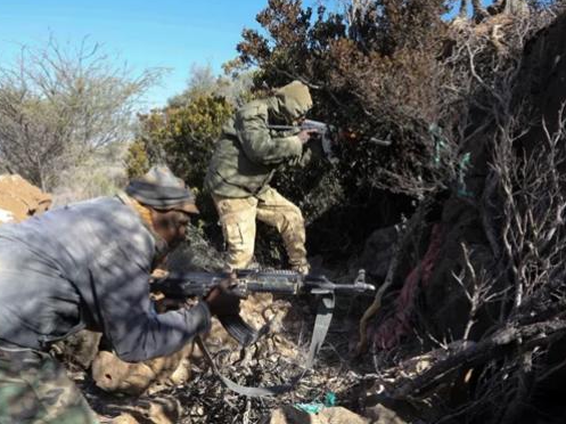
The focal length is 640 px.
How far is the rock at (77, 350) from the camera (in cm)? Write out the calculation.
Edges: (53, 348), (99, 348)
True span: about 32.2 cm
Span in the image = 99 - 53 = 46 px
Distance from the camera = focal length * true span / span in the image = 640 * 32.2 / 46 = 448.0 cm
